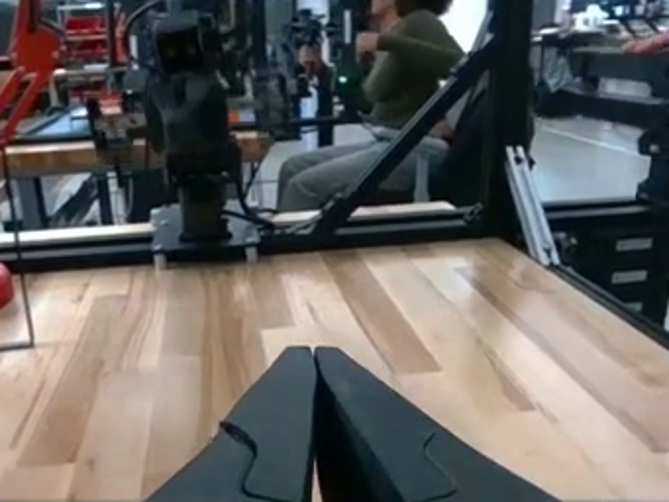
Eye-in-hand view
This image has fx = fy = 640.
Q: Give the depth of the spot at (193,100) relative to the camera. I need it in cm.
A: Around 59.4 cm
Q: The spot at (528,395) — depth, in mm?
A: Around 463 mm
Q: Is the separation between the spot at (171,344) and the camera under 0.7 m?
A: Yes
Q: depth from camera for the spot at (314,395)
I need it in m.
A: Around 0.084 m
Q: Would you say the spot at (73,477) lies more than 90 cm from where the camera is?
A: No
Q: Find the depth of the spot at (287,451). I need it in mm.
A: Around 67 mm
